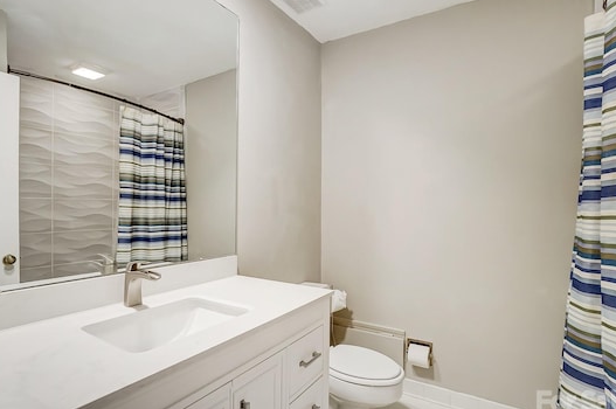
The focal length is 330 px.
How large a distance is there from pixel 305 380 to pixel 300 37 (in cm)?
210

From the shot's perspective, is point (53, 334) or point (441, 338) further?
point (441, 338)

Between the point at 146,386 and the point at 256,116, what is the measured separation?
1494 millimetres

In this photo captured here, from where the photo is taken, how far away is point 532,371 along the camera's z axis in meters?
1.92

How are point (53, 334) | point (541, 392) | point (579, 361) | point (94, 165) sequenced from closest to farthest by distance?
point (53, 334)
point (94, 165)
point (579, 361)
point (541, 392)

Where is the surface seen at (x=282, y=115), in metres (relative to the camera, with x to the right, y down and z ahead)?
(-0.17, -0.56, 2.09)

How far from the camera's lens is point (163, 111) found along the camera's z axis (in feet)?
4.61

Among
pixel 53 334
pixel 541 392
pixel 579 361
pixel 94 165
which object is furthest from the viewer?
pixel 541 392

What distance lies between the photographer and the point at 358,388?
1.65m

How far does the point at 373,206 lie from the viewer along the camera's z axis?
92.6 inches

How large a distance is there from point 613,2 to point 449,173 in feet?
3.31

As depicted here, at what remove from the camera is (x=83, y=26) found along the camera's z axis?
1109 millimetres

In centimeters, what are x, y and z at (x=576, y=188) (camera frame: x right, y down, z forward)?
(139, -8, 185)

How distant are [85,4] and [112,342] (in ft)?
3.79

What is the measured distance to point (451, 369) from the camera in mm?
2109

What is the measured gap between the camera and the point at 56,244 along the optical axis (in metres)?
1.03

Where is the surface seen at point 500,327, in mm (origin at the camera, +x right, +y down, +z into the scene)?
(1105, 714, 2001)

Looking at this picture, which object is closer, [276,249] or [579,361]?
[579,361]

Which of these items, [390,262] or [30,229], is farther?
[390,262]

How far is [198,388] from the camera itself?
798 mm

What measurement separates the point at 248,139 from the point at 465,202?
135 cm

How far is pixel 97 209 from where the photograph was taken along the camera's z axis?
1147mm

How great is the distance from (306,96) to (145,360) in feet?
6.60
